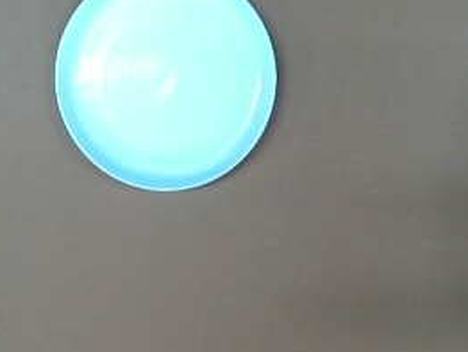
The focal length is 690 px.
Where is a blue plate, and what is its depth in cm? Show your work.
Location: (165, 58)
Endpoints: (56, 77), (275, 77)
Apparent size = 275 − 56 = 219 px
Physical size ≈ 18.4 cm
Depth = focal length × physical size ÷ apparent size = 690 × 18.4 ÷ 219 = 58.0 cm
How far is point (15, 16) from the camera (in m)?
0.590
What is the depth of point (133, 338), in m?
0.638
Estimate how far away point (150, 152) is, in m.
0.600
